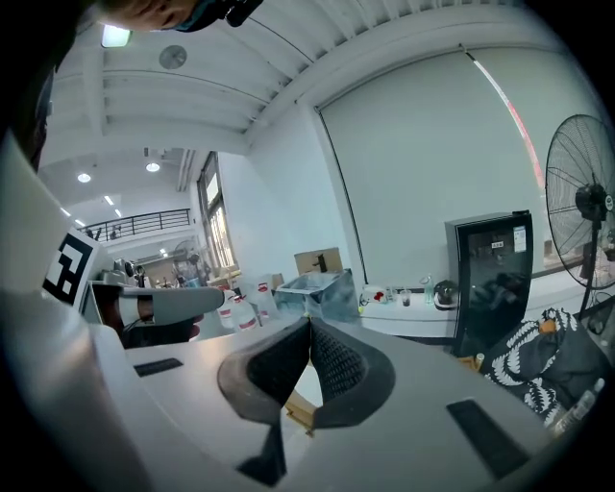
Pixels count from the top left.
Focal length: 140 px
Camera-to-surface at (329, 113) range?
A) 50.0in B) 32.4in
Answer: A
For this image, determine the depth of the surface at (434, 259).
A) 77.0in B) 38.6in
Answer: B
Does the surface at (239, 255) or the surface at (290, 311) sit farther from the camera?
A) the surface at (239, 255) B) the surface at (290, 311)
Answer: A
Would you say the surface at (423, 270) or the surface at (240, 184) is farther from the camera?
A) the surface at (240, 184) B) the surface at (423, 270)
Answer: A
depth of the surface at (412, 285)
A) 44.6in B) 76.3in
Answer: A
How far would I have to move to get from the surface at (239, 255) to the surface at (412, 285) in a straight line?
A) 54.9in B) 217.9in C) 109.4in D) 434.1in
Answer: C
